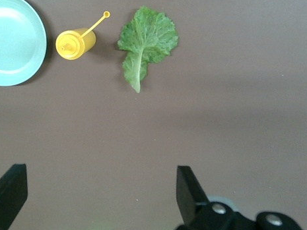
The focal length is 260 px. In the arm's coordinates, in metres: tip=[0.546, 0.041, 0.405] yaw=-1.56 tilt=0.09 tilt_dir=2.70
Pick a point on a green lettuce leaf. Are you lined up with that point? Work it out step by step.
Green lettuce leaf: pixel (146, 41)
Going straight down, the gripper lands at: (121, 68)
Offset right in the picture ≈ 0.052 m
Offset up in the picture ≈ 0.060 m
Picture right, in the arm's axes = (cos(yaw), sin(yaw)) = (cos(-1.56), sin(-1.56)) = (0.011, -1.000)
Picture up, in the arm's axes = (-sin(yaw), cos(yaw)) = (1.000, 0.011)
Move = offset right × picture right + offset up × picture up = 0.052 × (0.011, -1.000) + 0.060 × (1.000, 0.011) = (0.061, -0.051) m
New position = tip + move = (0.546, 0.041) + (0.061, -0.051) = (0.607, -0.010) m
Distance to move = √(0.061² + (-0.051)²) = 0.080 m
Lined up (within 0.02 m)? 0.080 ≥ 0.02, so no
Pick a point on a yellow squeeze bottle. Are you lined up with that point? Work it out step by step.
Yellow squeeze bottle: pixel (74, 43)
Going straight down, the gripper lands at: (121, 68)
Offset right in the picture ≈ -0.068 m
Offset up in the picture ≈ 0.066 m
Picture right, in the arm's axes = (cos(yaw), sin(yaw)) = (cos(-1.56), sin(-1.56)) = (0.011, -1.000)
Picture up, in the arm's axes = (-sin(yaw), cos(yaw)) = (1.000, 0.011)
Move = offset right × picture right + offset up × picture up = -0.068 × (0.011, -1.000) + 0.066 × (1.000, 0.011) = (0.065, 0.069) m
New position = tip + move = (0.546, 0.041) + (0.065, 0.069) = (0.611, 0.110) m
Distance to move = √(0.065² + 0.069²) = 0.095 m
Lined up (within 0.02 m)? 0.095 ≥ 0.02, so no
